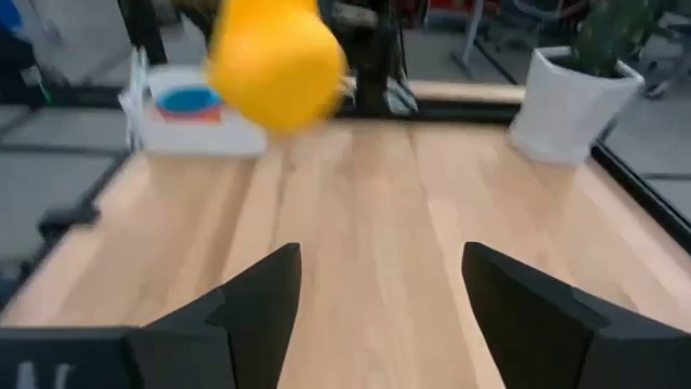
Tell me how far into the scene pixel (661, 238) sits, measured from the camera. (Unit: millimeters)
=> 413 mm.
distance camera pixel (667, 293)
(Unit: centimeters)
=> 35.2 cm.
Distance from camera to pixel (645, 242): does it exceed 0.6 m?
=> Nope.
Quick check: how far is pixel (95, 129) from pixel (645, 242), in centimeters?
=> 265.1 cm.
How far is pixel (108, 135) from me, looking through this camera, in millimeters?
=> 2109 mm.
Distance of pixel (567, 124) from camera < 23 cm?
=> Nope.
